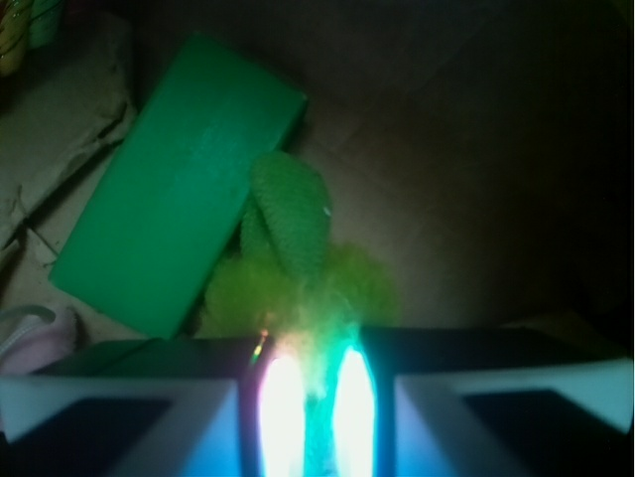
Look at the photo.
What distance is there between the spot at [41, 93] and the spot at [206, 236] in meters? -> 0.058
Tell me the distance from the viewpoint to the spot at [203, 260]. Measure in meters. -> 0.066
The spot at [206, 236]: more than 0.03 meters from the lens or not? Reply YES or NO. -> YES
does the spot at [130, 99] sit further than 0.2 meters away from the lens
Reply YES or NO. -> NO
Let me know the depth of the spot at [41, 93]. Measure in meters. -> 0.075
